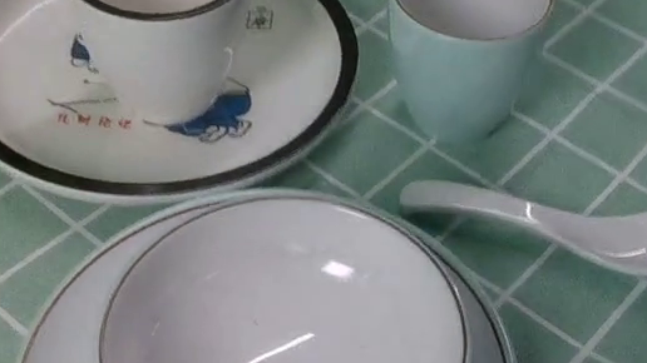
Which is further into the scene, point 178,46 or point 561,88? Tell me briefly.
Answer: Point 561,88 is deeper.
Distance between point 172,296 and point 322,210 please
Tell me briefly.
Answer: approx 0.064 metres
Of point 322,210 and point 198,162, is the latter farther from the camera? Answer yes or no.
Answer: Yes
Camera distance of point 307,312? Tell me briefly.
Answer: Close to 0.448 metres.
